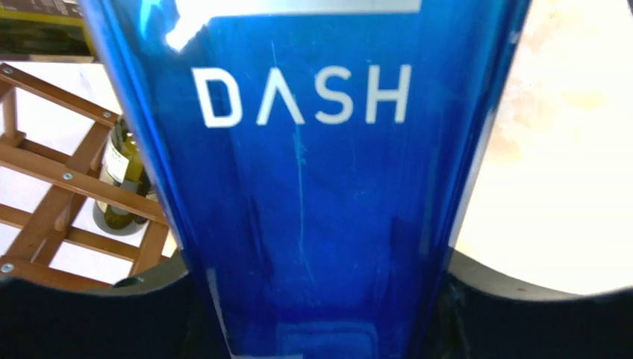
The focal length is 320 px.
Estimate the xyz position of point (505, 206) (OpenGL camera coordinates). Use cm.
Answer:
(13.7, -2.0, -23.9)

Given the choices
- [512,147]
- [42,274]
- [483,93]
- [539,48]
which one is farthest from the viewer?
[42,274]

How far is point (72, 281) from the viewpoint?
289 mm

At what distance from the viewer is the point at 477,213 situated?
252 millimetres

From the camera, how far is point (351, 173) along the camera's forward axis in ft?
0.206

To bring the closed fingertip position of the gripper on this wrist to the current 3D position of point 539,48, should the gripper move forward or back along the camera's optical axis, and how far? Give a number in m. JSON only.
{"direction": "forward", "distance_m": 0.054}

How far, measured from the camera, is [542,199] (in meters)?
0.224

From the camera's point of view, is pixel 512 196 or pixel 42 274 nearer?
pixel 512 196

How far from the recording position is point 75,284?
0.948ft

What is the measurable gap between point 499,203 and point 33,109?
57.6cm

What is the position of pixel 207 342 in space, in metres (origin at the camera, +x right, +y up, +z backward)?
(-0.031, -0.044, -0.086)

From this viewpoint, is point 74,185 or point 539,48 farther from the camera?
point 74,185

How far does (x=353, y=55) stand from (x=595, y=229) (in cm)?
24.2

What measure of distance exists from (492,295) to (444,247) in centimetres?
1.3

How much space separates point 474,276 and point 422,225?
2.4cm

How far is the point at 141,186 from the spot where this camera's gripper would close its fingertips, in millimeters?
311

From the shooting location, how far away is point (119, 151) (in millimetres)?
342

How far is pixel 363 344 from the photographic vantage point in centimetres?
8.6

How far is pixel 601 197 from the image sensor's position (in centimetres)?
20.4

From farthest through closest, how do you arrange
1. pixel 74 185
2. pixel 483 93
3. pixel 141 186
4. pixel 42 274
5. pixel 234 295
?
1. pixel 141 186
2. pixel 74 185
3. pixel 42 274
4. pixel 234 295
5. pixel 483 93

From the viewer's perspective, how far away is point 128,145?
342 mm

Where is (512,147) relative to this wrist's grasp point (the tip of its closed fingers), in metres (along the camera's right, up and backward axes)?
(0.135, 0.042, -0.077)

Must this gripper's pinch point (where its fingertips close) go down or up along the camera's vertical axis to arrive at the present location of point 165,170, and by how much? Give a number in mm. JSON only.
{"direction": "up", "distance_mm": 21}

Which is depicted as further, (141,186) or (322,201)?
(141,186)

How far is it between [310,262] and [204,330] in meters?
0.036

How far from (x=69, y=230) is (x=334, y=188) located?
479mm

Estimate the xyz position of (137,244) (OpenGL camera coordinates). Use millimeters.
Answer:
(-263, -93, -457)
